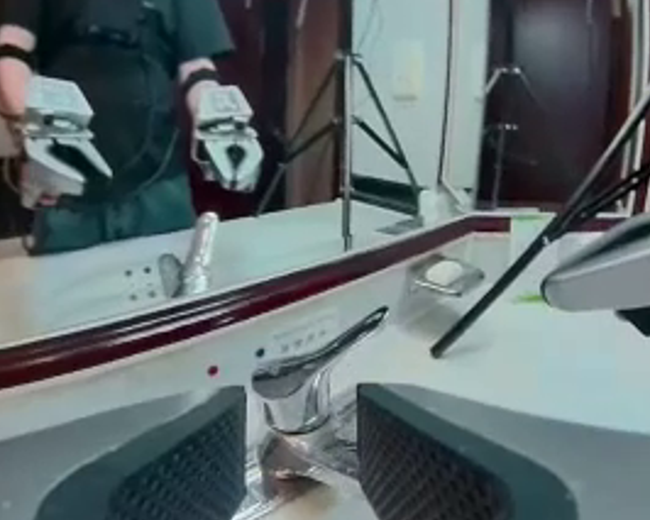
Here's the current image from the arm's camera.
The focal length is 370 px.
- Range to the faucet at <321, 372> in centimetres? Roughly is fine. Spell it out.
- twenty-seven centimetres
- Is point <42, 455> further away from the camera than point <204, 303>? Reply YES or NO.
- NO
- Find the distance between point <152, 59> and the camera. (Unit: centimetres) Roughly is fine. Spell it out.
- sixty-nine centimetres
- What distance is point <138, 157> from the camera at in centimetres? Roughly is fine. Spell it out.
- seventy-three centimetres
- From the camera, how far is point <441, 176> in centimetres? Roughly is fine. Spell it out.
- ninety-four centimetres
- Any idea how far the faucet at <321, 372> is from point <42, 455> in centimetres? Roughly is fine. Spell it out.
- twenty-one centimetres
